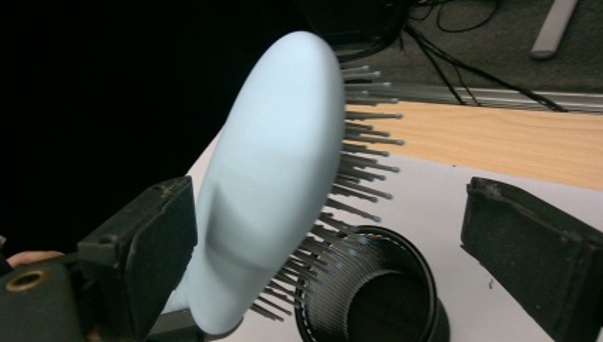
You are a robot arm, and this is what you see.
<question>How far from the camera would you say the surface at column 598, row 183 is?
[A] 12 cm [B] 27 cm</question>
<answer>B</answer>
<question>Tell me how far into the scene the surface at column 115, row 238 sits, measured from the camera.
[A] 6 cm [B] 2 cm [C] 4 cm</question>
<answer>A</answer>
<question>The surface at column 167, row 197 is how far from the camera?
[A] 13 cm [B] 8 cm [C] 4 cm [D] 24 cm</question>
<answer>B</answer>
